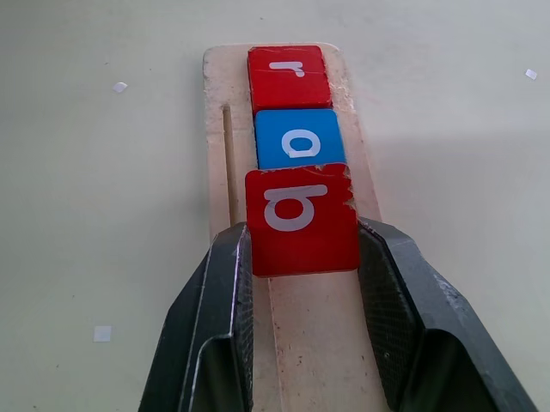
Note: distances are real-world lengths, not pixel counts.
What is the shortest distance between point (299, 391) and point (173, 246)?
0.061 meters

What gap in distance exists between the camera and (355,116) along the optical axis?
0.137m

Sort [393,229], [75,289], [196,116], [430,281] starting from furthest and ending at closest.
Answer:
[196,116] > [75,289] > [393,229] > [430,281]

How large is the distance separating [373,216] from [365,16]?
0.108 metres

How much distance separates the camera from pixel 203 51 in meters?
0.151

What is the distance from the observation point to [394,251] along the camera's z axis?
0.239ft

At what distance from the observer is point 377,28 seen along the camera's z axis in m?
0.162

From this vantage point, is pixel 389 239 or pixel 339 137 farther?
pixel 339 137

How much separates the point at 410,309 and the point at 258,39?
13.8cm

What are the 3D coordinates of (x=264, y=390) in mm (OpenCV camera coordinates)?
(-2, 54, 97)

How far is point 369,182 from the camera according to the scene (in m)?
0.125

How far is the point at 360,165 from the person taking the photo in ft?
0.417

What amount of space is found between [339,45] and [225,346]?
146 millimetres

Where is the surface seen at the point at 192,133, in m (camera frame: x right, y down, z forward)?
(-0.031, -0.029, 0.134)

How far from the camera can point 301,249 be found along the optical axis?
0.091m

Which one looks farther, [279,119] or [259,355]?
[279,119]

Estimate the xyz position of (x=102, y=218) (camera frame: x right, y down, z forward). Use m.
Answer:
(-0.060, 0.005, 0.119)

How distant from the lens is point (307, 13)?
16.4 centimetres

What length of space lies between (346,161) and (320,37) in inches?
2.79

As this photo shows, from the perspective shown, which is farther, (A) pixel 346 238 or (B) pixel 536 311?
(B) pixel 536 311

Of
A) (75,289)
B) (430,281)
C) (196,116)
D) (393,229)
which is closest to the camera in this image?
(430,281)

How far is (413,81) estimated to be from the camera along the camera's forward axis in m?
0.150

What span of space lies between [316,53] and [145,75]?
73mm
